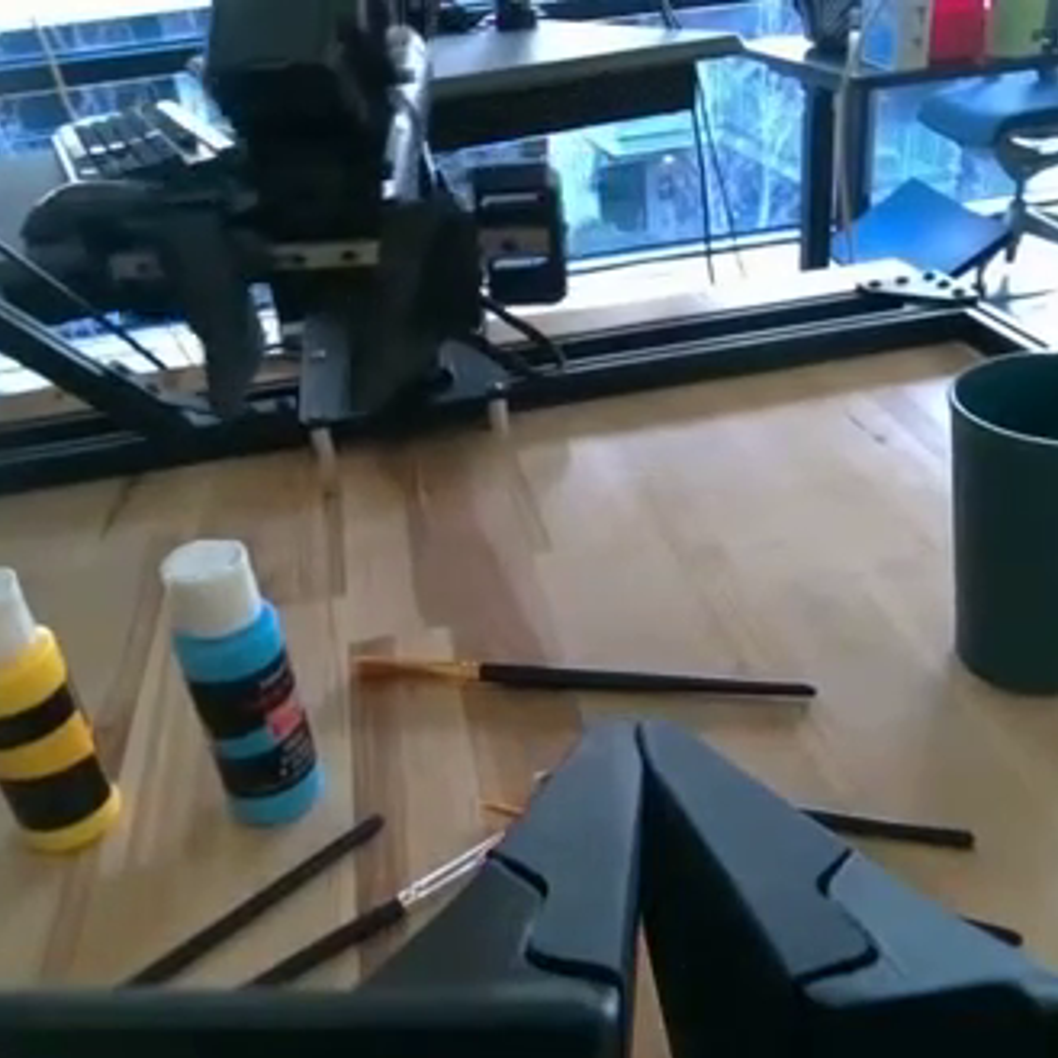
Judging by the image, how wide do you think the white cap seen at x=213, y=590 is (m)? 0.025m
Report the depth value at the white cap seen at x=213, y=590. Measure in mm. 315mm
